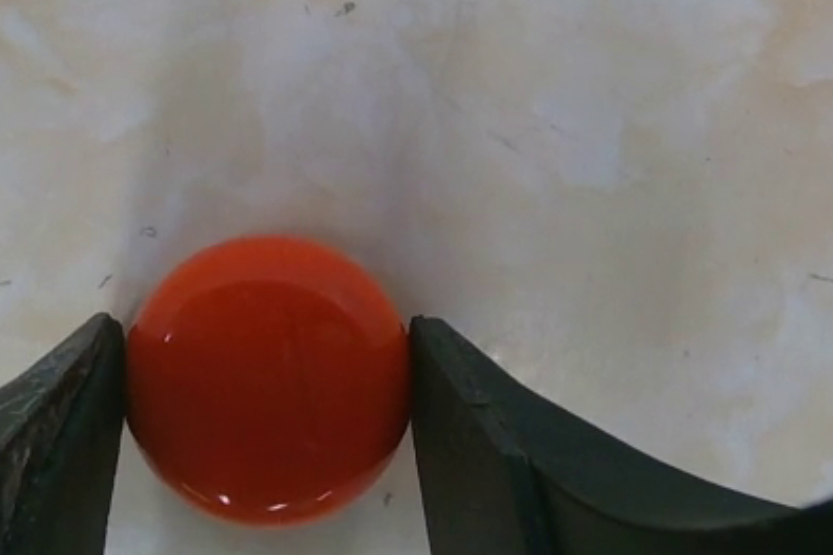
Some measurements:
Jaw opening for the round red charging case, in cm?
Answer: Approx. 4.6 centimeters
How far does the camera sit from the round red charging case, in cm?
Answer: Approx. 13.1 centimeters
